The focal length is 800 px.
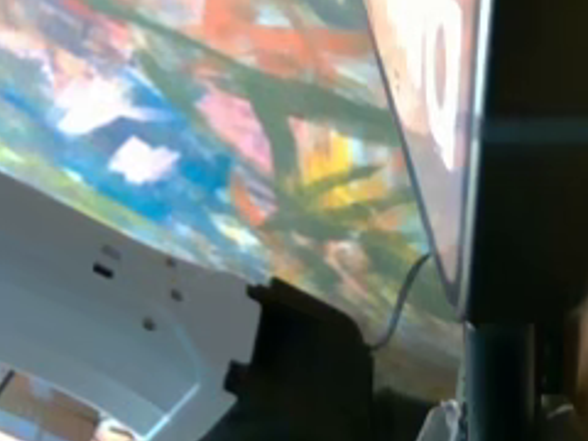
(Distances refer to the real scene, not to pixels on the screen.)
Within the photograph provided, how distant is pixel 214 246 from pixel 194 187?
19.2cm

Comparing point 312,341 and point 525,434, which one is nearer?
point 525,434

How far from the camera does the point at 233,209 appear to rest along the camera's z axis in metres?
1.425

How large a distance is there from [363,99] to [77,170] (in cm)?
58.4

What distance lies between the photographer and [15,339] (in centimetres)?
30.9

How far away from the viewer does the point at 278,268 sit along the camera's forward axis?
5.177 ft

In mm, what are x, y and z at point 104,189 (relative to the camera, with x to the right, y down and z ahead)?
(-314, -55, 1475)

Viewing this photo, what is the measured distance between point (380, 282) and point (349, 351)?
3.763 feet

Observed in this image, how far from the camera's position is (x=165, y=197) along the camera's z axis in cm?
145.1

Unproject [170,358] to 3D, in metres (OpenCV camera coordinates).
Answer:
(-0.044, 0.052, 0.322)

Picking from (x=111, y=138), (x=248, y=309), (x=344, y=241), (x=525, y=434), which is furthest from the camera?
(x=344, y=241)

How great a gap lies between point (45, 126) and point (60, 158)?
0.276 feet

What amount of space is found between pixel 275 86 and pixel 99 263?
815 mm

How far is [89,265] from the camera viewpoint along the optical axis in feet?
1.040

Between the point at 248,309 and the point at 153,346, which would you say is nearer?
the point at 153,346

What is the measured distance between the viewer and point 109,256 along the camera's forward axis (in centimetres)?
32.3

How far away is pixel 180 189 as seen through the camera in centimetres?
141.3

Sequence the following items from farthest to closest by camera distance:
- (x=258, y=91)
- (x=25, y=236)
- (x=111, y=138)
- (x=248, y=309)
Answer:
1. (x=111, y=138)
2. (x=258, y=91)
3. (x=248, y=309)
4. (x=25, y=236)

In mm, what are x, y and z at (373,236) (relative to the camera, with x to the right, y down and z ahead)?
(140, 28, 1380)

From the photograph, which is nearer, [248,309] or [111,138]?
[248,309]

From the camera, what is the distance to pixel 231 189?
1371 mm

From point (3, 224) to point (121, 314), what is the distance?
51 millimetres

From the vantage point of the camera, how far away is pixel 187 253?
5.314 feet
